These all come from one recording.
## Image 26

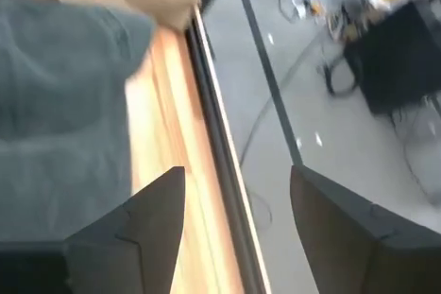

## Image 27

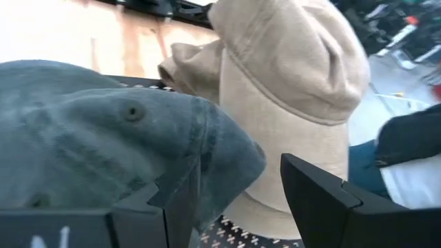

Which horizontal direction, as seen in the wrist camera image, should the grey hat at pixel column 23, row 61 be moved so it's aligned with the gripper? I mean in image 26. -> Right.
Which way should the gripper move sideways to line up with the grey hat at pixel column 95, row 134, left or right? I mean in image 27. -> Left.
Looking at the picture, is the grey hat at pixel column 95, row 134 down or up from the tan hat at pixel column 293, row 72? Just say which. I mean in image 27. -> Down.
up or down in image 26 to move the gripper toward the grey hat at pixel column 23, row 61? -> Up.
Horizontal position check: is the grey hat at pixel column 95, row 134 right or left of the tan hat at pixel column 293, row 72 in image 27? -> Left.
